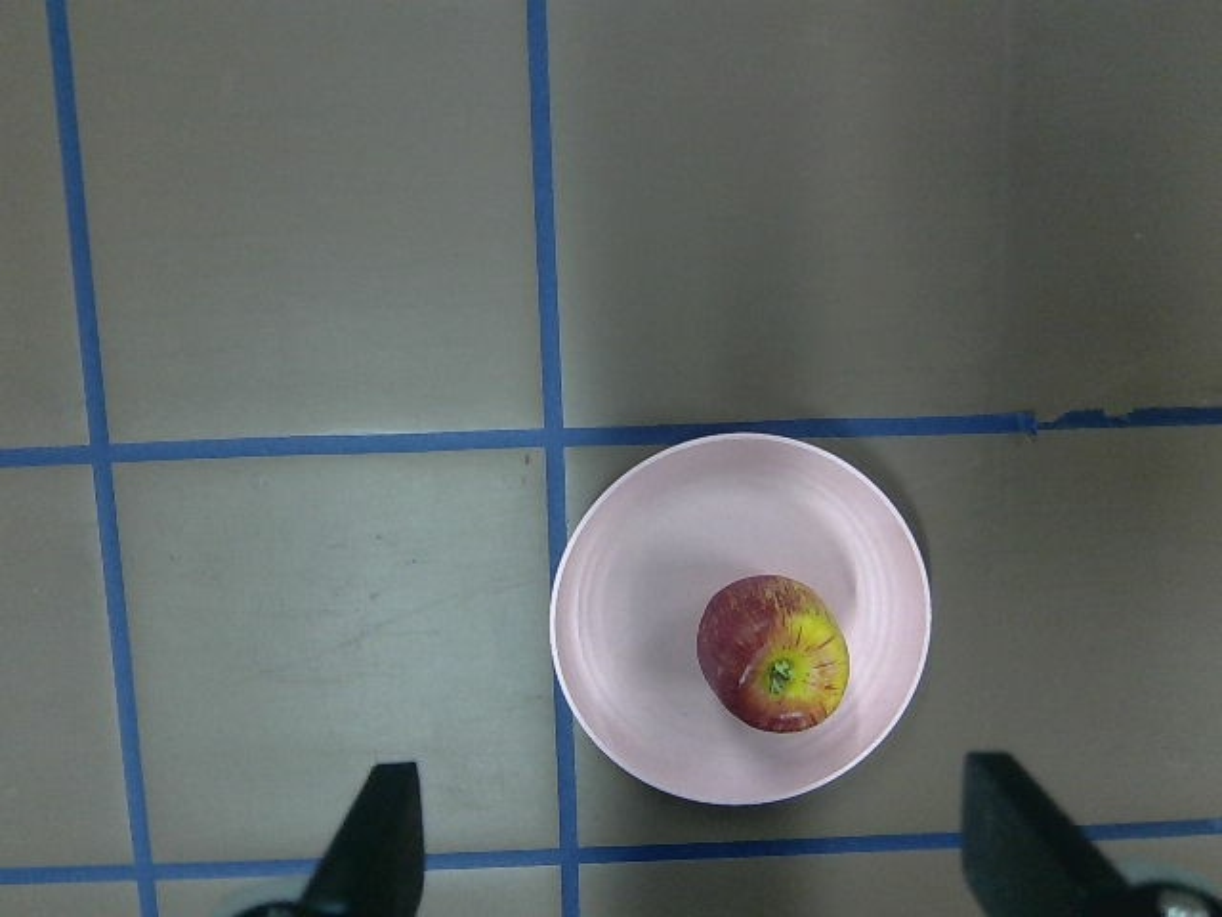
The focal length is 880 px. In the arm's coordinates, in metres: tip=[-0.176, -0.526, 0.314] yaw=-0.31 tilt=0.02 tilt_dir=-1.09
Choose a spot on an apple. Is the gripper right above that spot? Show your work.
Apple: at (770, 640)
Spot straight below the gripper: (631, 502)
Gap right in the picture: about 0.062 m
Gap up in the picture: about -0.057 m
Picture right, in the arm's axes = (cos(yaw), sin(yaw)) = (cos(-0.31), sin(-0.31)) = (0.952, -0.305)
Picture up, in the arm's axes = (-sin(yaw), cos(yaw)) = (0.305, 0.952)
Move = gap right * picture right + gap up * picture up = 0.062 * (0.952, -0.305) + (-0.057) * (0.305, 0.952) = (0.042, -0.073) m
Goal = tip + move = (-0.176, -0.526) + (0.042, -0.073) = (-0.134, -0.599) m
Length of the move = sqrt(0.042^2 + (-0.073)^2) = 0.084 m
Lined up (within 0.02 m)? 0.084 >= 0.02, so no
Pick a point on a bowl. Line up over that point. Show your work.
Bowl: at (718, 511)
Spot straight below the gripper: (631, 502)
Gap right in the picture: about 0.047 m
Gap up in the picture: about -0.007 m
Picture right, in the arm's axes = (cos(yaw), sin(yaw)) = (cos(-0.31), sin(-0.31)) = (0.952, -0.305)
Picture up, in the arm's axes = (-sin(yaw), cos(yaw)) = (0.305, 0.952)
Move = gap right * picture right + gap up * picture up = 0.047 * (0.952, -0.305) + (-0.007) * (0.305, 0.952) = (0.043, -0.021) m
Goal = tip + move = (-0.176, -0.526) + (0.043, -0.021) = (-0.133, -0.547) m
Length of the move = sqrt(0.043^2 + (-0.021)^2) = 0.048 m
Lined up already (within 0.02 m)? 0.048 >= 0.02, so no
